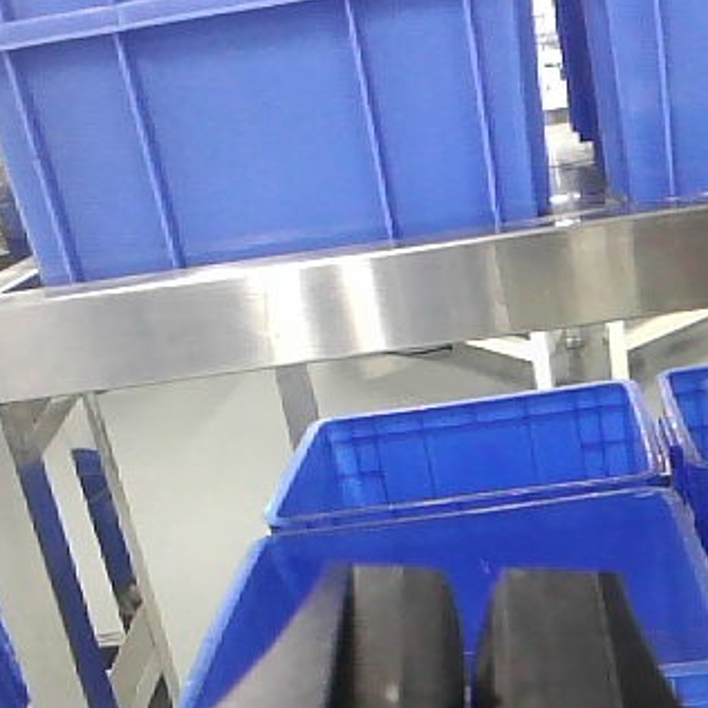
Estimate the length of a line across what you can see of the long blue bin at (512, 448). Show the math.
Real size ≈ 43.5 cm
Edges: (280, 480), (656, 429)
Size in pixels = √((656 - 280)² + (480 - 429)²) = 379 px
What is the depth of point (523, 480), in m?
1.430
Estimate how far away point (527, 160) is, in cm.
65.0
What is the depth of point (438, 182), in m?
0.657
